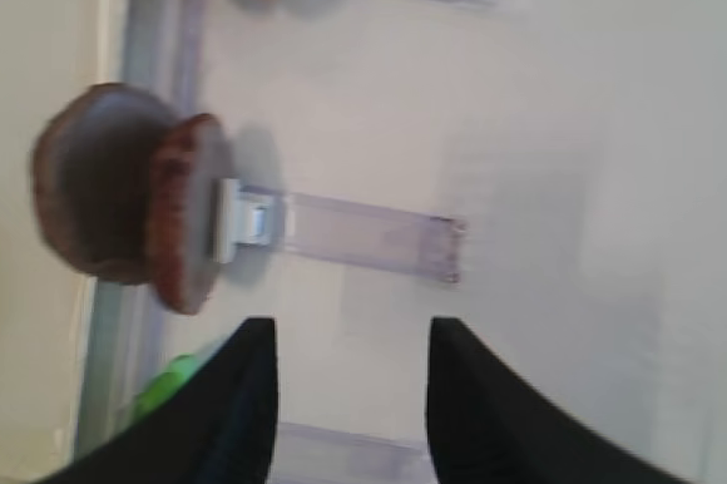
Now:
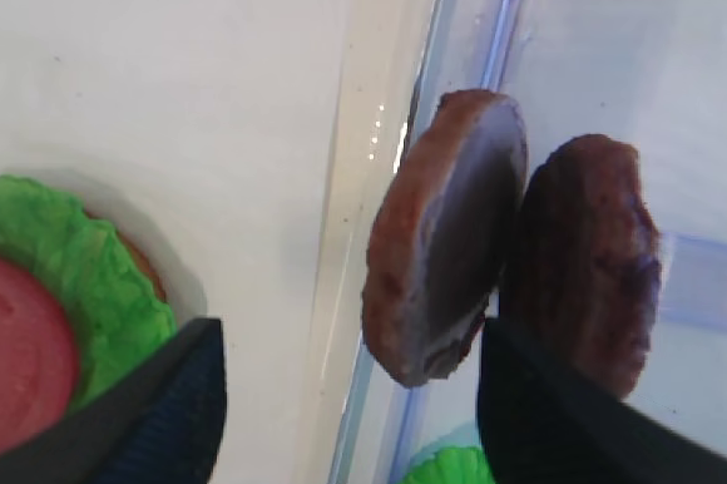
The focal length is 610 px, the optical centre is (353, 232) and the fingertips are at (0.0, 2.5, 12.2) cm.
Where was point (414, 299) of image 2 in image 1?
[53, 198]
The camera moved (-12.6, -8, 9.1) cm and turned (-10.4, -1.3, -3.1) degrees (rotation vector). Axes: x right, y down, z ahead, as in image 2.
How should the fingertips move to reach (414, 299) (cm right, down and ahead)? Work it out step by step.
In image 1: (53, 198)
Lens distortion: small
With the camera's turn undone = (53, 198) rotated by (10.4, 1.3, 3.1) degrees = (67, 69)
Parallax in x = 67 − 414 = -347 px
Pixels from centre = 67 − 353 = -286 px
Depth = (focal length × move right − pixels from centre × move ahead) ÷ parallax = (610 × (-12.6) − (-286) × 9.1) ÷ (-347) = (-7686 − (-2602.6)) ÷ (-347) = -5083.4 ÷ (-347) = 14.6 cm
Right of the camera = (x − centre x) × depth ÷ focal length = (414 − 353) × 14.6 ÷ 610 = 1.5 cm
Down from the camera = (y − centre y) × depth ÷ focal length = (299 − 232) × 14.6 ÷ 610 = 1.6 cm
From the fingertips = (right, down, depth) − fingertips = (1.5, 1.6, 14.6) − (0.0, 2.5, 12.2) = (1.5, -0.9, 2.4) cm
Would closing now pinch that exact spot? no
